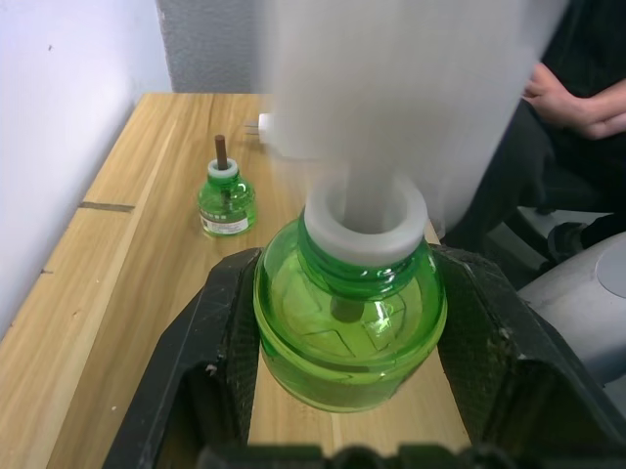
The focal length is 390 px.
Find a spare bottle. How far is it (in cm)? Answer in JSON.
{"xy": [225, 199], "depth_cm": 27.9}
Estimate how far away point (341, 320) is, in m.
0.072
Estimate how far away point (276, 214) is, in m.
0.307
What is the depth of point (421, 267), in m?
0.076
